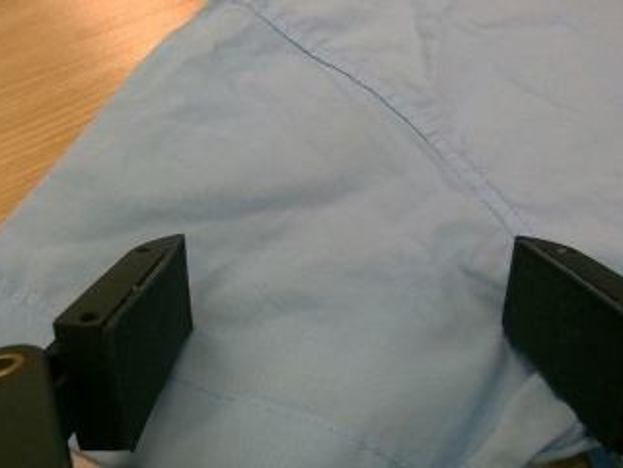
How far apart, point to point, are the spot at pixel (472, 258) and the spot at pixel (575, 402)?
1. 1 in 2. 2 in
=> 2
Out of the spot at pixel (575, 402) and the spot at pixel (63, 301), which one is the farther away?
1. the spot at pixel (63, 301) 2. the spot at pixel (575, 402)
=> 1
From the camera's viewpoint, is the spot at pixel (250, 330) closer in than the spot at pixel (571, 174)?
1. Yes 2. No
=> 1
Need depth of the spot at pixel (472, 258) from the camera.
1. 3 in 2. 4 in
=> 2
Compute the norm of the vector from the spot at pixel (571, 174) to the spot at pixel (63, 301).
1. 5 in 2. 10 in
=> 1
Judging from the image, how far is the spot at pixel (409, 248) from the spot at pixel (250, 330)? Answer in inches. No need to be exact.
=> 2 in
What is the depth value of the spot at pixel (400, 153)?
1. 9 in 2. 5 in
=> 2
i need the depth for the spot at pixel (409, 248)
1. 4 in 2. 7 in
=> 1
